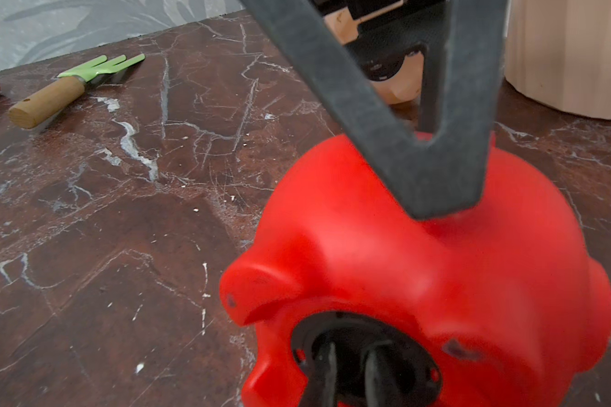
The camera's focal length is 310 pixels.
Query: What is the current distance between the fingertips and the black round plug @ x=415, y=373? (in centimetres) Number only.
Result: 2.4
